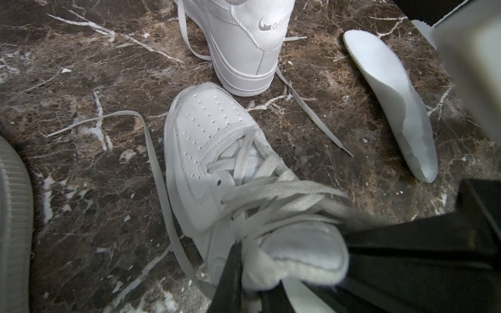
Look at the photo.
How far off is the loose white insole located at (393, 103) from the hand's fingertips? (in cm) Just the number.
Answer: 28.4
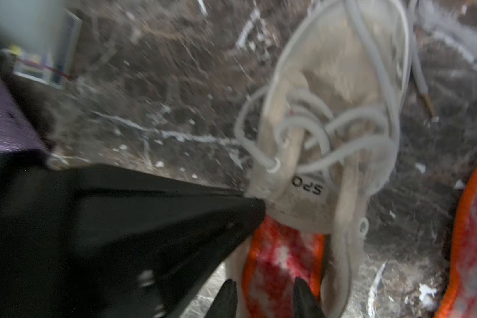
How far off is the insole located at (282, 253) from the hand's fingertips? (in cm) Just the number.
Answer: 4.2
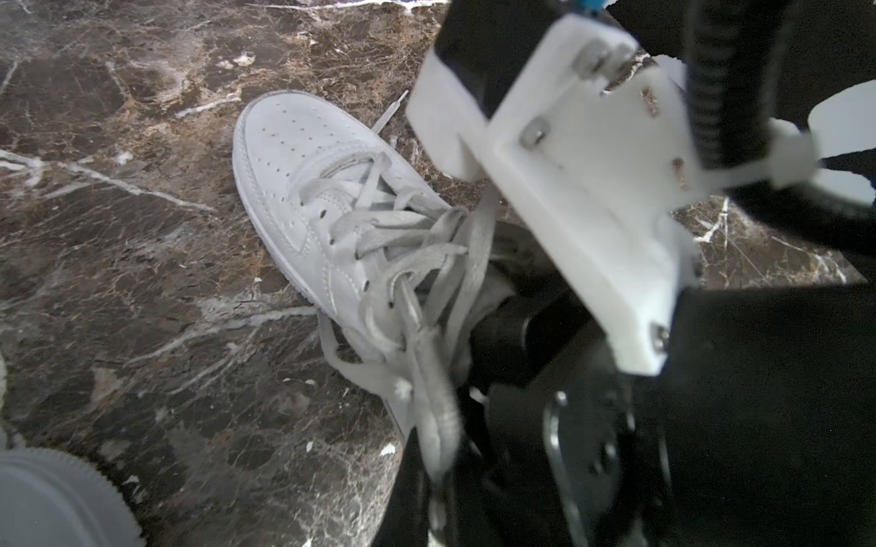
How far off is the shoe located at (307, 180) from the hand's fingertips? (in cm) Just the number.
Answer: 11.8
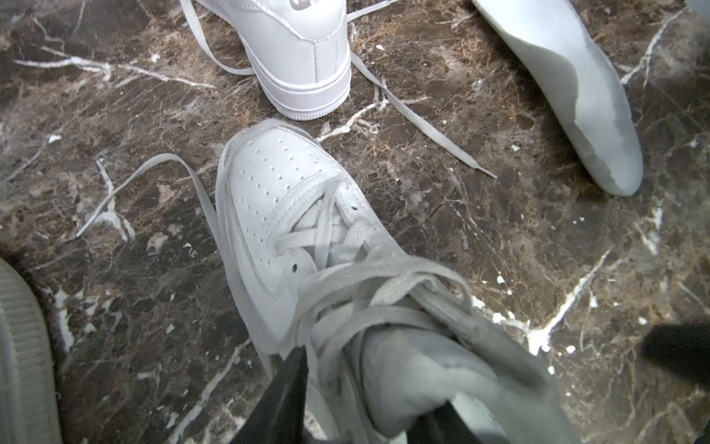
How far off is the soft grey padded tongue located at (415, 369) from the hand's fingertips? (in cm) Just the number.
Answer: 3.9
